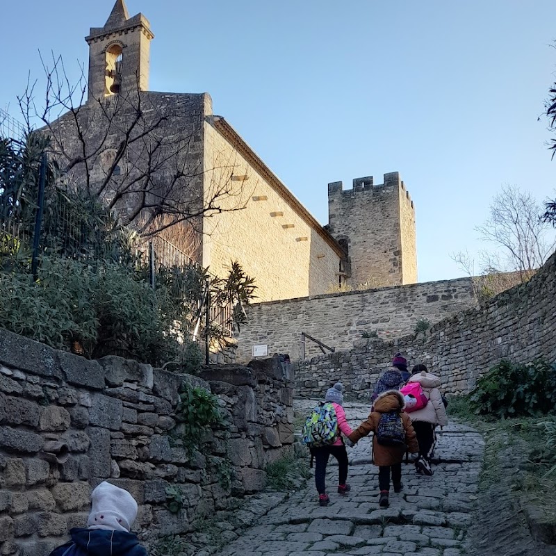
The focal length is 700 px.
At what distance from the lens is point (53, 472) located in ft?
16.7

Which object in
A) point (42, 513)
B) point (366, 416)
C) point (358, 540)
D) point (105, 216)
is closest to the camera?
point (42, 513)

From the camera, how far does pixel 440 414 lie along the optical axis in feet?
27.1

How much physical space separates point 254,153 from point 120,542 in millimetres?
21351

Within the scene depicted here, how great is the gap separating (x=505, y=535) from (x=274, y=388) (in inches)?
152

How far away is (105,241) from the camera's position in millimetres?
8516

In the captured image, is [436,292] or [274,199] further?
[274,199]

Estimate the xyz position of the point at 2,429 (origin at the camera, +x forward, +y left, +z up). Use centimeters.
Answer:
(464, 182, -100)

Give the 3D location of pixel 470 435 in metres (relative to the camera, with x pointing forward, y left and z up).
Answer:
(10.36, -2.83, -2.32)

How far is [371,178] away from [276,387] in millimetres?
29793

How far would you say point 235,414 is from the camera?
310 inches

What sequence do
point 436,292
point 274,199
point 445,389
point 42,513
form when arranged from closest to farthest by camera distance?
point 42,513
point 445,389
point 436,292
point 274,199

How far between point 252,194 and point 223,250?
3092mm

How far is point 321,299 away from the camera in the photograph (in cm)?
2300

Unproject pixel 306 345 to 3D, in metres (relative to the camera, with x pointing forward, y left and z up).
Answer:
(22.53, -0.90, -2.15)

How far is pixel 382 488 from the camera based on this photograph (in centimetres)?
704

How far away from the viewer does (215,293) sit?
36.8 feet

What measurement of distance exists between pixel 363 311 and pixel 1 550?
18490 mm

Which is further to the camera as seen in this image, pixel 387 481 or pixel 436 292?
pixel 436 292

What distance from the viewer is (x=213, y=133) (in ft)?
71.1

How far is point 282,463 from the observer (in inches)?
339

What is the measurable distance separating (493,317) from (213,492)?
30.3 ft

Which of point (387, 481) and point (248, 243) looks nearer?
point (387, 481)
